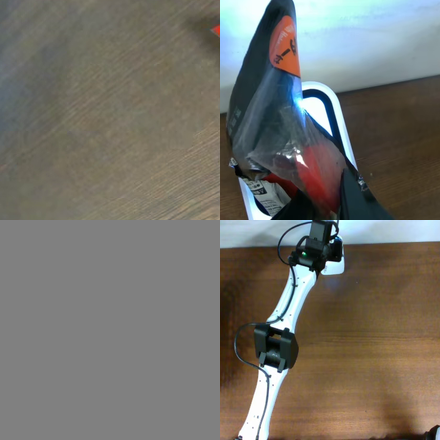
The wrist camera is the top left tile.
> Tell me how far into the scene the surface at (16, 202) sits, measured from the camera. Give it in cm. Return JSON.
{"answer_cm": 44.0}
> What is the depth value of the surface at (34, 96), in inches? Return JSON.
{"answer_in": 17.1}
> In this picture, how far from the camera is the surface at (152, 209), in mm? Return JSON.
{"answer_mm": 369}
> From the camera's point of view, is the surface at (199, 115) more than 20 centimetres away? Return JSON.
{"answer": true}
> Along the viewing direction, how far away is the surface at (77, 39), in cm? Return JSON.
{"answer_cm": 41.2}
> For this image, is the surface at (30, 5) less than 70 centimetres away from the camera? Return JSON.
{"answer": true}
